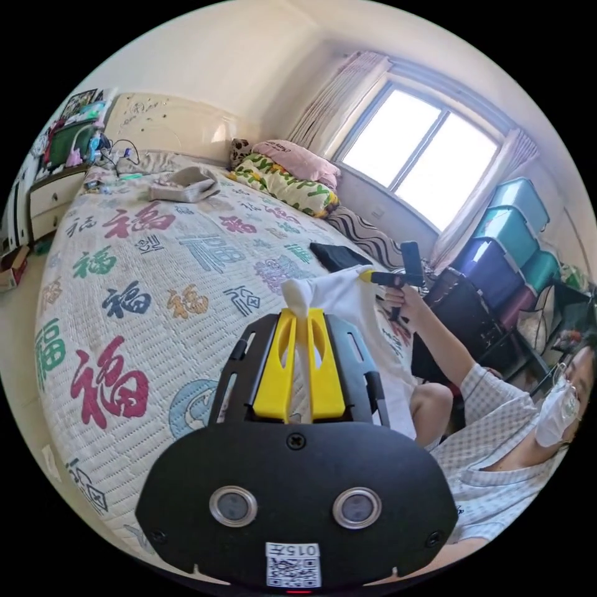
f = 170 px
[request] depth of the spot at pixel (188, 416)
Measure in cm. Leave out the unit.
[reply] 15.7
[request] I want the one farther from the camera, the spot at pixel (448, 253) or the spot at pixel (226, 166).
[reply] spot at pixel (226, 166)
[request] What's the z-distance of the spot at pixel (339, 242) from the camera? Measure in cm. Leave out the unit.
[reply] 106.0
